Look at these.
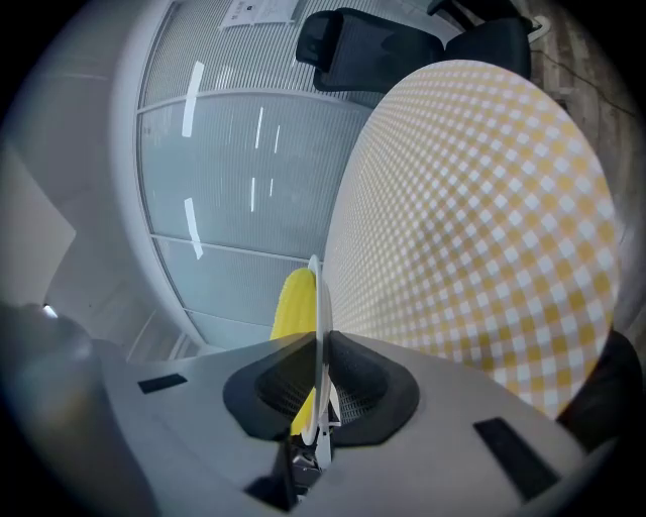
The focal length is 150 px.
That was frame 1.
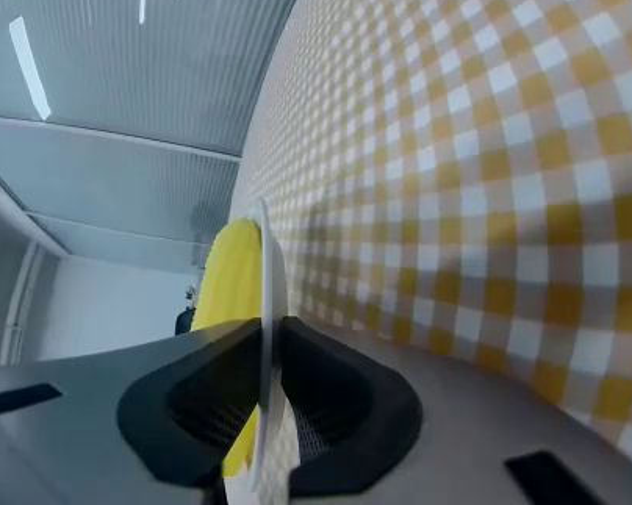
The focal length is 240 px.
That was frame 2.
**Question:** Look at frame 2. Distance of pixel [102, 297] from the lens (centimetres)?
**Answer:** 209.5 cm

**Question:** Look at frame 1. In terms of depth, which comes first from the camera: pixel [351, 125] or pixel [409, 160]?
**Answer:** pixel [409, 160]

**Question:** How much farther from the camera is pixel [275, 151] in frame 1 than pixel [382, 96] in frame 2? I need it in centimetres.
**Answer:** 66.1 cm

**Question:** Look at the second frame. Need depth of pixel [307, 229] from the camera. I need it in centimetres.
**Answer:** 20.4 cm

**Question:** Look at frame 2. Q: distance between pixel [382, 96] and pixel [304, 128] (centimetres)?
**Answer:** 12.7 cm

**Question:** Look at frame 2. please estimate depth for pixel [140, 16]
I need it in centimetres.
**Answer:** 31.8 cm

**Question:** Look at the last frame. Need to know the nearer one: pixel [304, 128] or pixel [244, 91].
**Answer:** pixel [304, 128]

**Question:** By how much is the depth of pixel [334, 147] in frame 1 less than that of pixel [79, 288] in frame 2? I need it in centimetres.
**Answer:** 117.4 cm

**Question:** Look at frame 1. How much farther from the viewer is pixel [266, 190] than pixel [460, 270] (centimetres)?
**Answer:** 78.9 cm

